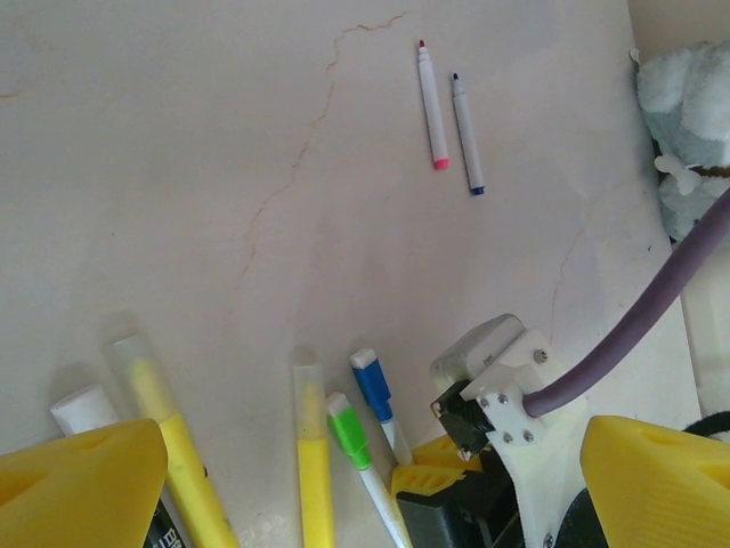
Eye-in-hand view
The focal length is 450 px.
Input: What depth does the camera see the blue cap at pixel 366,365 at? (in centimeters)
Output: 24.1
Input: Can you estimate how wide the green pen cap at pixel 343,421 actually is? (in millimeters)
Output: 14
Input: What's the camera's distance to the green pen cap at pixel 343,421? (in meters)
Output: 0.228
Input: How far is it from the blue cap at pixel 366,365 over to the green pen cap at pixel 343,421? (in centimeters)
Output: 3.1
